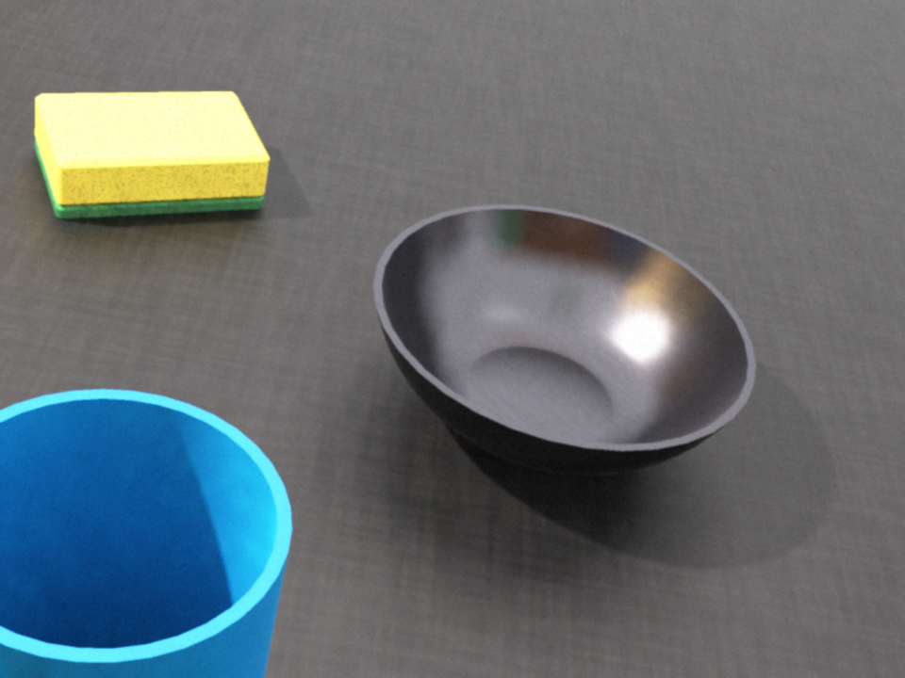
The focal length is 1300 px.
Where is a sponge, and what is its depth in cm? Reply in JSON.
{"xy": [148, 153], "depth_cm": 53.5}
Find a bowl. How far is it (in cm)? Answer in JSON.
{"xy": [561, 338], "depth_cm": 53.2}
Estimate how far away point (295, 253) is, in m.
0.549
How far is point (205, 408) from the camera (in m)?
0.463
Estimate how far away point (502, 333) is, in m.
0.526
